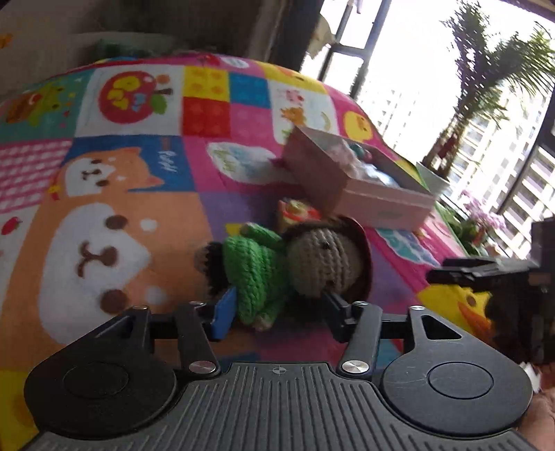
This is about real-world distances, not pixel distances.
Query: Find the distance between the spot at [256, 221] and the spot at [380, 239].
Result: 17.3cm
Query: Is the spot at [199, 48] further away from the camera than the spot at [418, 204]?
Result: Yes
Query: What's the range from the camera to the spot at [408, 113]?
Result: Looks like 215.8cm.
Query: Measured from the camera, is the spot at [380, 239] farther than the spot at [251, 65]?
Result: No
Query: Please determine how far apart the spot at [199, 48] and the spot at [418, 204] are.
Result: They're about 106.7cm apart.
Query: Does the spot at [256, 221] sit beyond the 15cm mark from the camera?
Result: Yes
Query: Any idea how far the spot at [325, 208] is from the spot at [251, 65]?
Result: Approximately 46.4cm.
